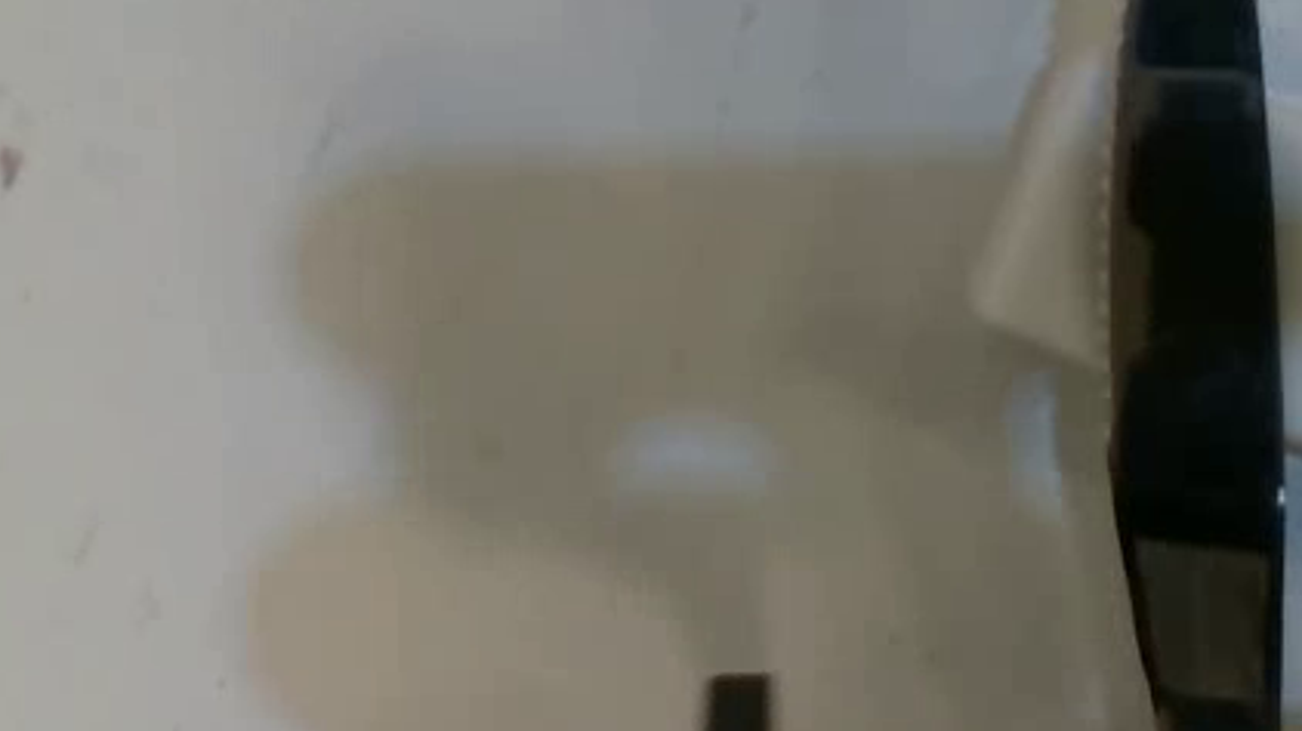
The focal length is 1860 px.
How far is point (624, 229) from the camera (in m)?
0.22
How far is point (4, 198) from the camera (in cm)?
22.5
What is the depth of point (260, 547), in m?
0.23
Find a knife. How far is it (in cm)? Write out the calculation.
Pixel: (1192, 276)
Edges: (1113, 368), (1279, 364)
Apparent size = sqrt((1279 - 1113)^2 + (368 - 364)^2) = 166 px
Actual size: about 1.5 cm
Depth = focal length * actual size / apparent size = 1860 * 1.5 / 166 = 16.8 cm
